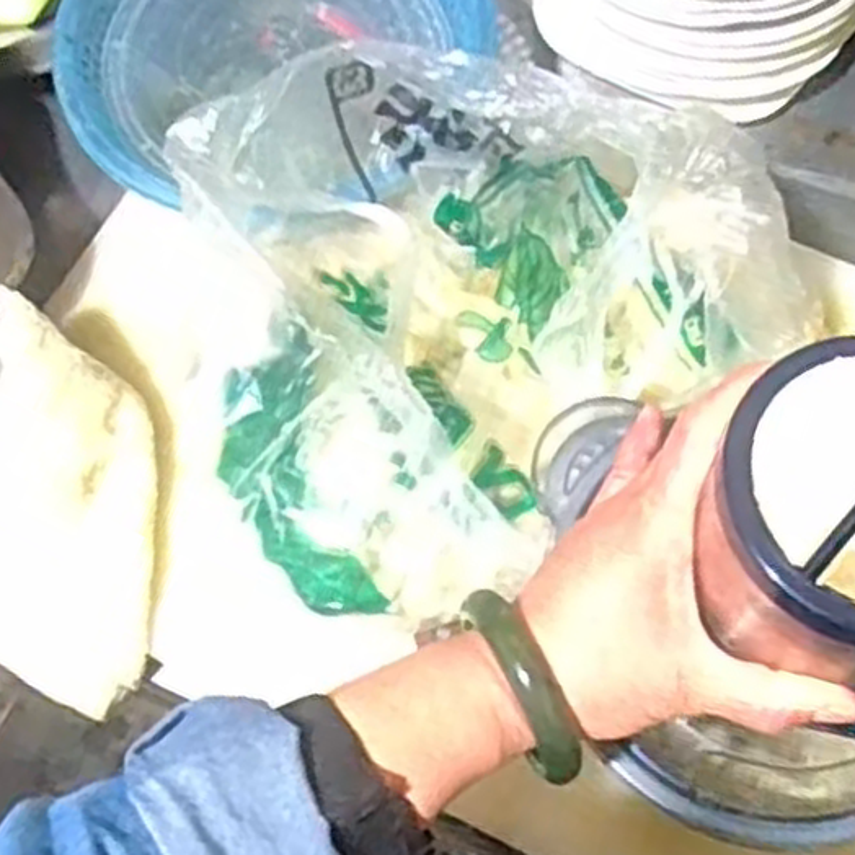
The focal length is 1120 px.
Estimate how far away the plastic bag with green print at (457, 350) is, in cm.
55.0
